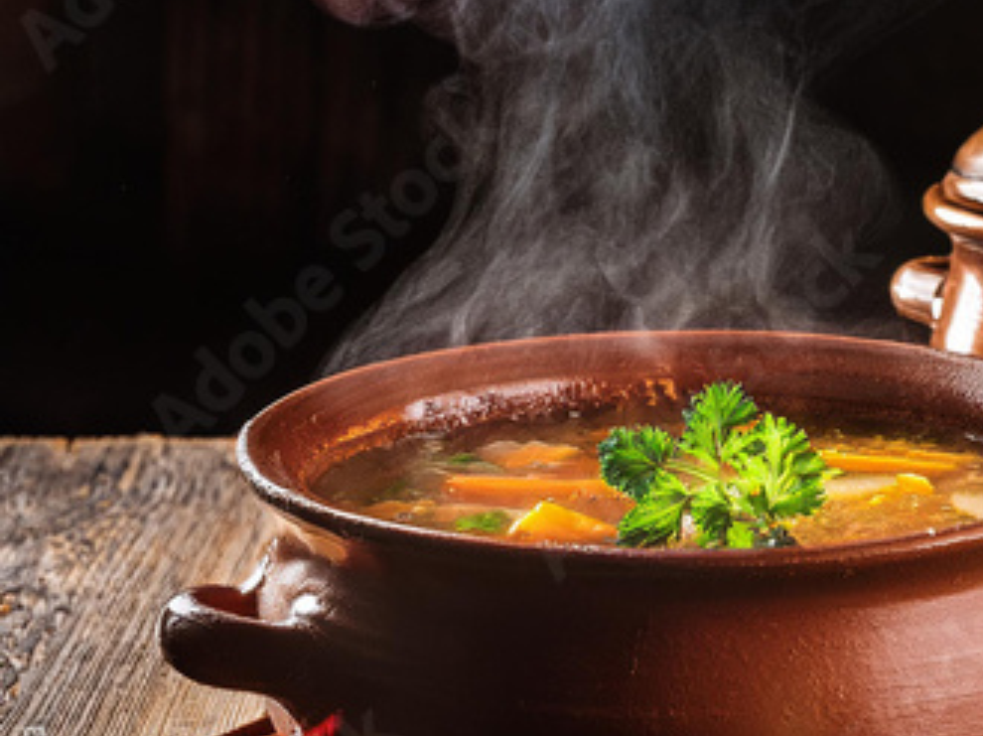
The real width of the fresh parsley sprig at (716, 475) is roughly 2 inches.
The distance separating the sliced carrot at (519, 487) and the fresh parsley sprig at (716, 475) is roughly 2 inches.
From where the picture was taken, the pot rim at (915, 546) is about 22 inches away.
